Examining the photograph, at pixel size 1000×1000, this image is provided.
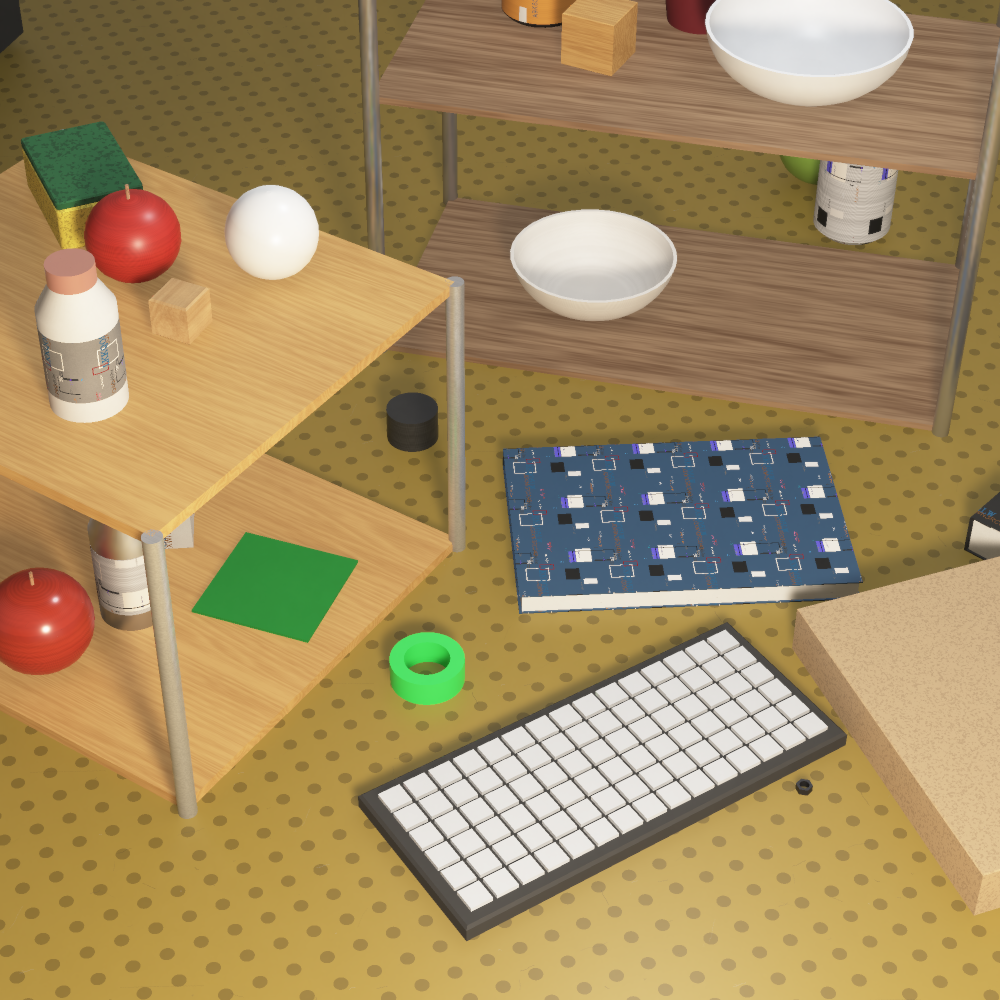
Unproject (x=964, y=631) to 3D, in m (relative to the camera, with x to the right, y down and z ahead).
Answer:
(0.317, 0.090, 1.470)

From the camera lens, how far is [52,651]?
4.720 ft

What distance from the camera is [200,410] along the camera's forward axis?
1332 mm

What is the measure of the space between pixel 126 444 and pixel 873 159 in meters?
0.600

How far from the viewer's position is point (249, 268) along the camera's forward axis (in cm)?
141.5

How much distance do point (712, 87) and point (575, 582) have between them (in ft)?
1.321

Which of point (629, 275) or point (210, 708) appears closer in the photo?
point (210, 708)

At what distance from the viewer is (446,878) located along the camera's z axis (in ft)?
4.365

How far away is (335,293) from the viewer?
1.429 meters

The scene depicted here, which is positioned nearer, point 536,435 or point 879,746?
point 879,746

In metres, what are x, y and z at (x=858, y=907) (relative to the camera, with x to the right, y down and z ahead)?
(0.223, 0.253, 1.336)

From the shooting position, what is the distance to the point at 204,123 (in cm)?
205.8

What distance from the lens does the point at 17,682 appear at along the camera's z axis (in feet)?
4.824

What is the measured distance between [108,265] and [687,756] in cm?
49.8

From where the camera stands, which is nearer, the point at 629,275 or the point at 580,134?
the point at 629,275

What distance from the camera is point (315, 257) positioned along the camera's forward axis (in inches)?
57.54

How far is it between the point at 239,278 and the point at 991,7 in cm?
112.2
